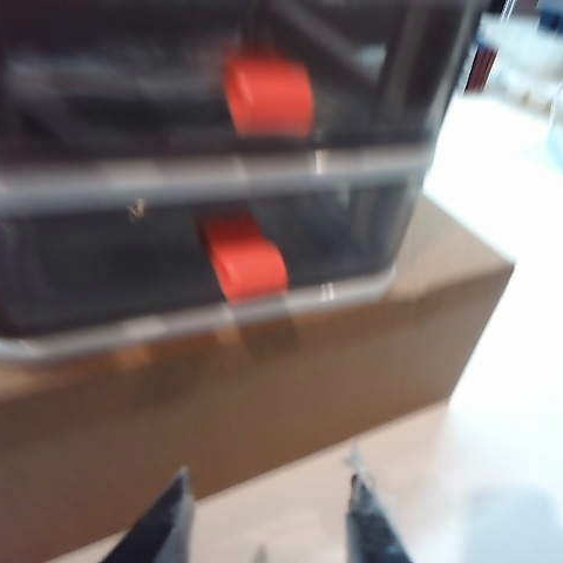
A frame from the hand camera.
The side of the gripper that the brown cardboard box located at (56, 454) is on is the left.
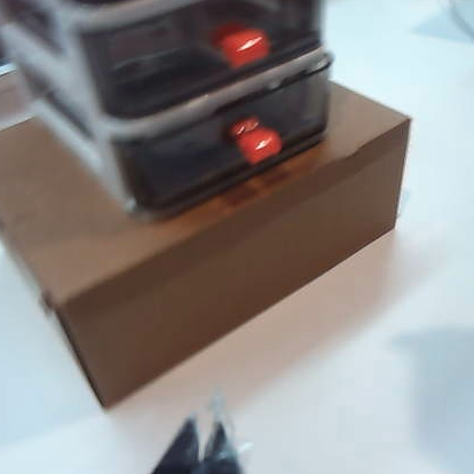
The side of the gripper that the brown cardboard box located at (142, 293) is on is the left.
